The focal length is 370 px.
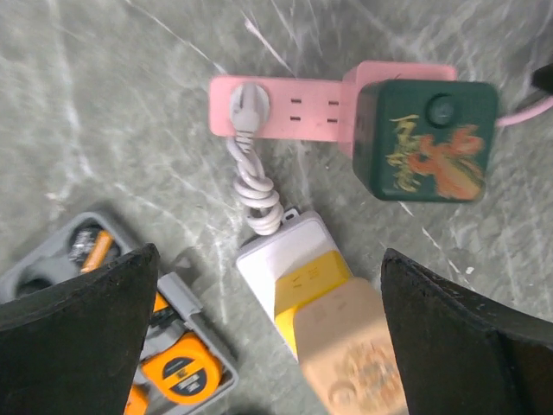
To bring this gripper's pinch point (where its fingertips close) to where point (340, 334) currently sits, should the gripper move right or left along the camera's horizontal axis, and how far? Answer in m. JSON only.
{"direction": "right", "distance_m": 0.036}

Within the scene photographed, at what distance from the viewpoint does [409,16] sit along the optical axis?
290mm

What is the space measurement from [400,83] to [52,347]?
15.8cm

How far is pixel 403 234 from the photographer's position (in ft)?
1.076

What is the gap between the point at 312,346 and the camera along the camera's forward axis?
0.197 m

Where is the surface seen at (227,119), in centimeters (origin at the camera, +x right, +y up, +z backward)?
(-3.6, 6.6, -28.2)

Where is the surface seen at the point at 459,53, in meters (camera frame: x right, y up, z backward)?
(0.147, 0.124, -0.295)

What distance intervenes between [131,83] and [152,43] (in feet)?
0.117

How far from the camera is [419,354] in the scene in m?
0.103

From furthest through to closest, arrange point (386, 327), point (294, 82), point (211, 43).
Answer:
point (211, 43) > point (294, 82) > point (386, 327)

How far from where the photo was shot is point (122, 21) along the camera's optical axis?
0.967ft

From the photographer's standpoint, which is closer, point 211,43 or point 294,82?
point 294,82

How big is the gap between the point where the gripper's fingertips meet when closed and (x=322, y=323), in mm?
82

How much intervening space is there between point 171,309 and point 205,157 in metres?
0.136

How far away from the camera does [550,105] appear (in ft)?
0.976

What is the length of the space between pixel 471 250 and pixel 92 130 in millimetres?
344

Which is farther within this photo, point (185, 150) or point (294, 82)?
point (185, 150)

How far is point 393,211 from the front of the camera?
1.062ft

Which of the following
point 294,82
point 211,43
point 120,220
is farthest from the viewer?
point 120,220

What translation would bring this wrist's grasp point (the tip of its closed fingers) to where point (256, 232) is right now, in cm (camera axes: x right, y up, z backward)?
(-1.4, -0.2, -15.8)

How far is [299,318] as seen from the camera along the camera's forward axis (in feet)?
0.750

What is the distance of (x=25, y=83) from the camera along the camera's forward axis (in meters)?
0.306

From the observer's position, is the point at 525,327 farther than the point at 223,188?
No

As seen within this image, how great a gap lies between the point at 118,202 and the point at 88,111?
0.079m

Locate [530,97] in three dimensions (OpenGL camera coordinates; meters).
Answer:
(0.210, 0.091, -0.301)

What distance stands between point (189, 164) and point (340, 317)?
0.603 ft

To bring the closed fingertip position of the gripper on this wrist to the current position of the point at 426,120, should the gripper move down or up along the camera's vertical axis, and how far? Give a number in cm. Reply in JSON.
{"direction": "up", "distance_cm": 5.7}
